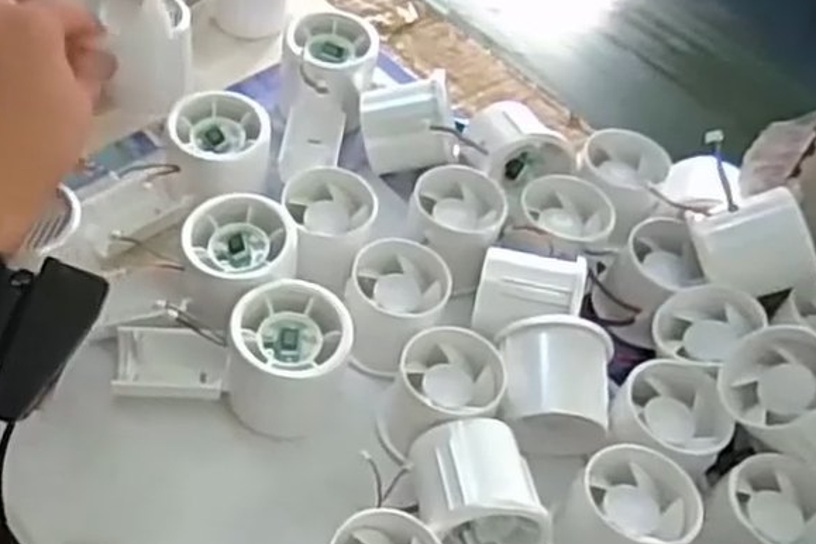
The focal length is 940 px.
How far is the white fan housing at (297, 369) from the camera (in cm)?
45.7
